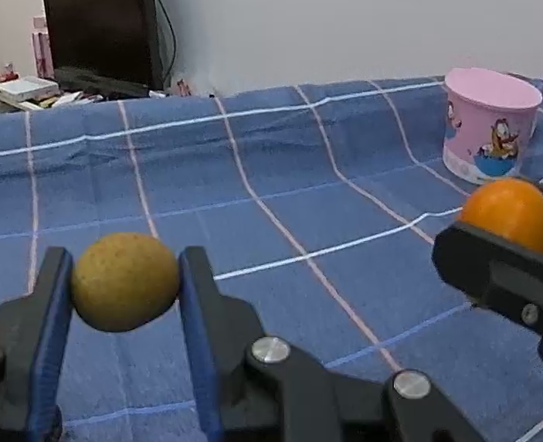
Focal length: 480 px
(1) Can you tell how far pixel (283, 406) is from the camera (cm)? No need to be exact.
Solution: 7 cm
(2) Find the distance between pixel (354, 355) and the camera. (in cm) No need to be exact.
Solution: 24 cm
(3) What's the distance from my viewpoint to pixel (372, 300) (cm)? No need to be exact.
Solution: 28 cm
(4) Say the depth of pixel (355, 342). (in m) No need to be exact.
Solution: 0.25 m
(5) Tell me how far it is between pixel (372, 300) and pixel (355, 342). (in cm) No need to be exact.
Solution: 4 cm
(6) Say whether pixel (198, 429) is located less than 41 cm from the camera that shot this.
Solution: yes
